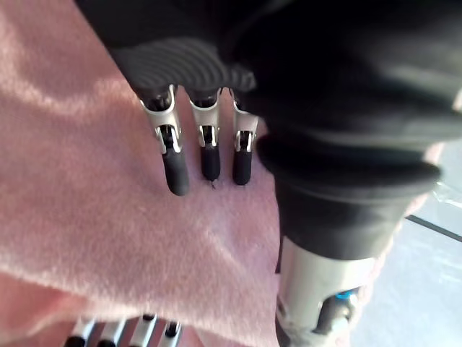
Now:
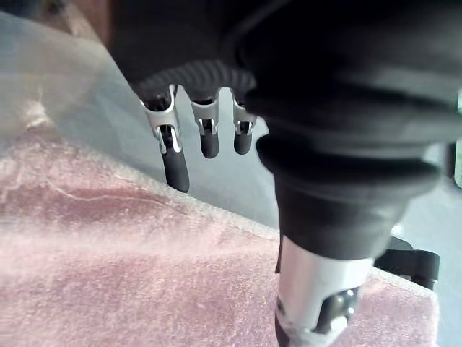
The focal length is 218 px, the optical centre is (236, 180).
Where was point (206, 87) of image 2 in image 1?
on the gripper
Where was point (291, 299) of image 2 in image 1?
on the gripper
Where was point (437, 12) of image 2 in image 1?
on the gripper
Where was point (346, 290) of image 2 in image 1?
on the gripper
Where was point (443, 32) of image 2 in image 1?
on the gripper
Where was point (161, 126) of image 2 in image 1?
on the gripper
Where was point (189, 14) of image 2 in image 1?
on the gripper
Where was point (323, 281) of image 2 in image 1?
on the gripper
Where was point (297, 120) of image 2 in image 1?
on the gripper
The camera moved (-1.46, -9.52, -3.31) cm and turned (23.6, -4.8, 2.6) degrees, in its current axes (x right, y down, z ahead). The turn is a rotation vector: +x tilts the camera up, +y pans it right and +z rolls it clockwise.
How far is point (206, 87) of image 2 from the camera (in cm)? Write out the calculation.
In image 1: it moves with the camera, so can't triangulate
Depth ≈ 8.4 cm
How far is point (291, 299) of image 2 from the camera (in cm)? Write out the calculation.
In image 1: it moves with the camera, so can't triangulate
Depth ≈ 6.7 cm
